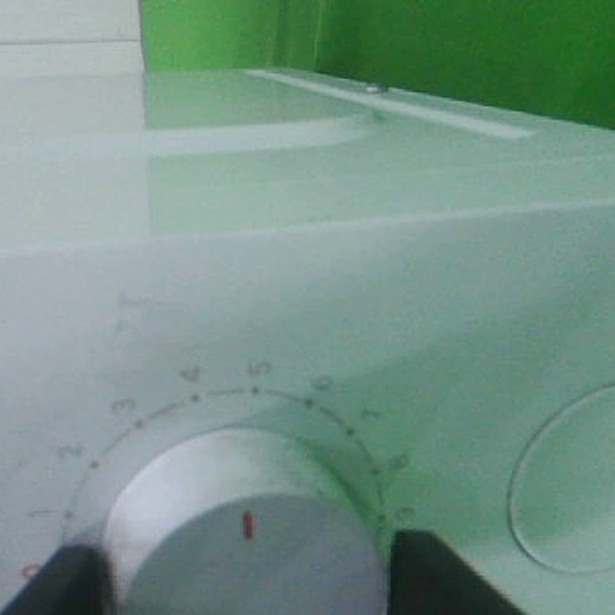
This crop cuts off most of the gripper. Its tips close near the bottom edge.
Measure the sideways offset of the round button at (607, 478) from the jaws. Around 60 millimetres to the right.
Straight-line distance, gripper fingertips to the timer knob at (237, 543)? Roughly 16 millimetres.
Teleop check: in the wrist view, should I jog up or down to line up with the round button at (607, 478), and how far? 9 millimetres up in the tool frame.
depth from camera for the round button at (607, 478) 136 millimetres.
